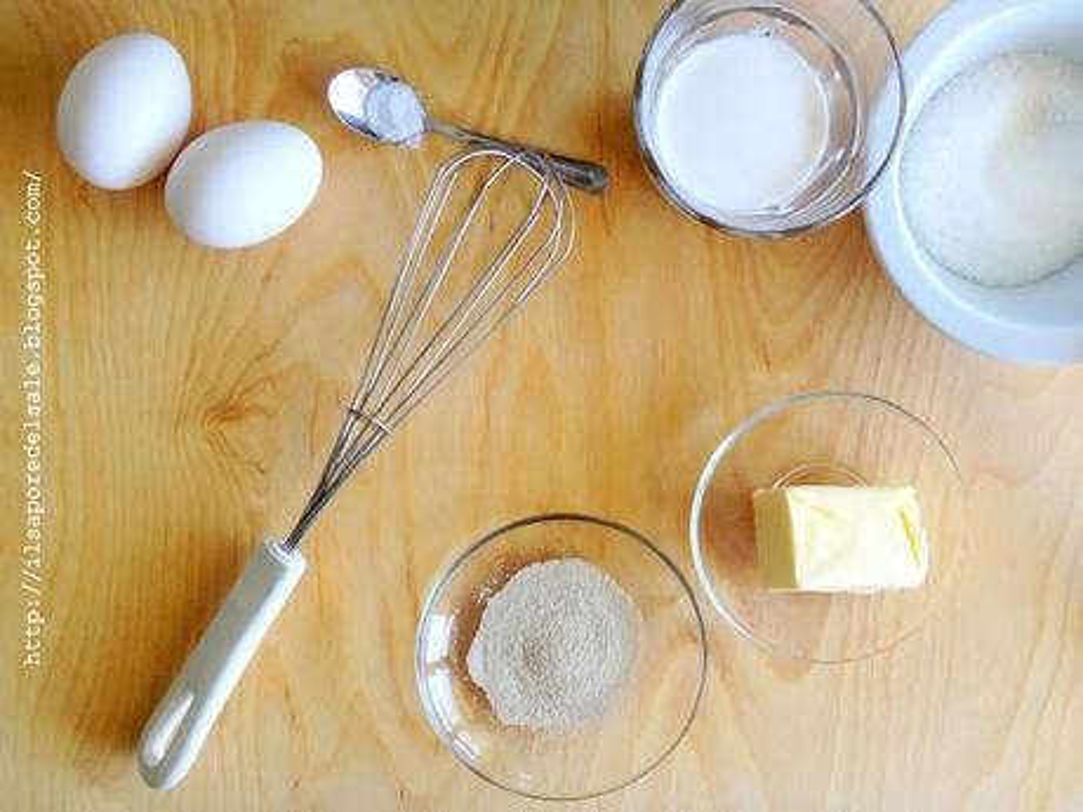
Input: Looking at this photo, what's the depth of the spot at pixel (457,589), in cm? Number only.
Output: 68.2
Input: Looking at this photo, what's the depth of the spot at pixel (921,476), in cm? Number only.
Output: 67.9
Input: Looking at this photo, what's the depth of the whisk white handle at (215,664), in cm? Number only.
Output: 65.8
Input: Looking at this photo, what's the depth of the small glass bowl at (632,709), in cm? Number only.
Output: 68.0
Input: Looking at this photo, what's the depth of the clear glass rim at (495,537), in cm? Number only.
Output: 67.5
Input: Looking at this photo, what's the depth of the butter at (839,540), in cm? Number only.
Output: 64.7
